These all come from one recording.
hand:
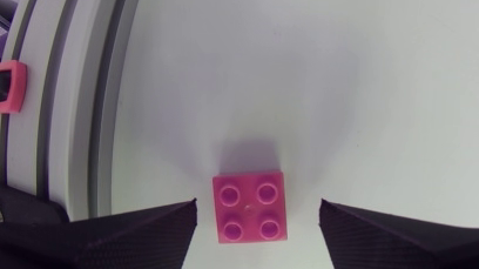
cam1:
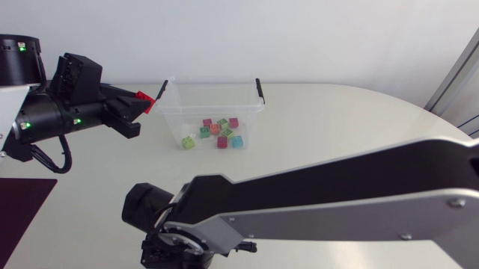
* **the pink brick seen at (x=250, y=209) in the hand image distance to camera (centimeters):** 11.4
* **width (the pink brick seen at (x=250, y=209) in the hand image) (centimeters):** 3.0
